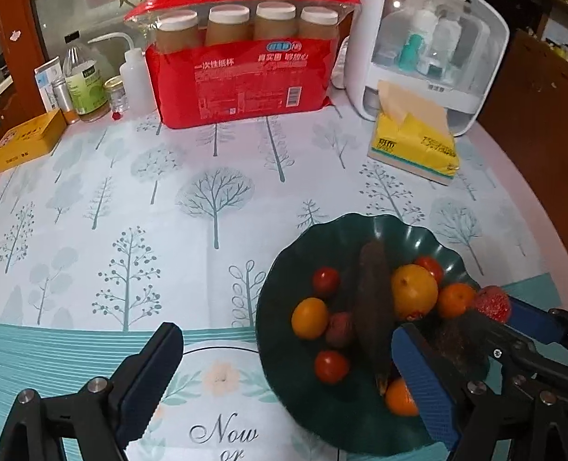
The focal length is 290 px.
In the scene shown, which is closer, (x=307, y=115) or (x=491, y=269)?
(x=491, y=269)

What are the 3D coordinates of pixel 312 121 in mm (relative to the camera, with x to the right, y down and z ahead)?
(47, -185, 455)

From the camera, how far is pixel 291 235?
0.315 meters

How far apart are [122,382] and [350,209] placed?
0.314m

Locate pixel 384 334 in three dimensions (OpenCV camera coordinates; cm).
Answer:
(7.8, 8.0, 20.1)

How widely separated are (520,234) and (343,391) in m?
0.381

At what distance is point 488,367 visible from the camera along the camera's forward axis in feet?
0.665

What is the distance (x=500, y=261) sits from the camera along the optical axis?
0.312 meters

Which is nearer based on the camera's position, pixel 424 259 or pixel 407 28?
pixel 424 259

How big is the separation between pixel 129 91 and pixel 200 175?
255mm

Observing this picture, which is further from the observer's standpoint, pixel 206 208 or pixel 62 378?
pixel 206 208

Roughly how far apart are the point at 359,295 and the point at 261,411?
131 millimetres

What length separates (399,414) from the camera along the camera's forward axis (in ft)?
0.618

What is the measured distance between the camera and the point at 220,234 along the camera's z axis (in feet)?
1.017

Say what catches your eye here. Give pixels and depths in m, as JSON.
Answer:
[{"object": "desk", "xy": [110, 214], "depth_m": 0.318}, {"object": "dark brown fruit", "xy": [372, 302], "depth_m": 0.217}]

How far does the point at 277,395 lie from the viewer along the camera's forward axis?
0.627 ft

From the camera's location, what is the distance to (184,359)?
22.8 cm

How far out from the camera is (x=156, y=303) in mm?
257
